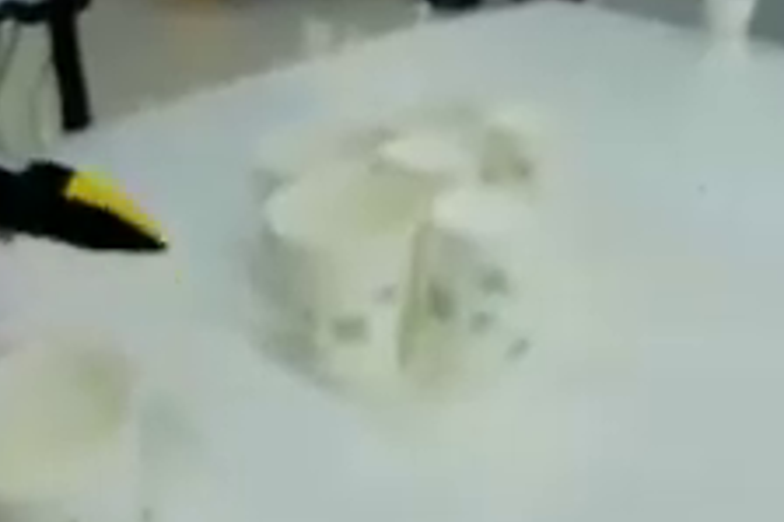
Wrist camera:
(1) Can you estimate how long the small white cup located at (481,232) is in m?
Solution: Approximately 0.091 m.
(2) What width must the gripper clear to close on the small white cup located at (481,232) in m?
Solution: Approximately 0.054 m.
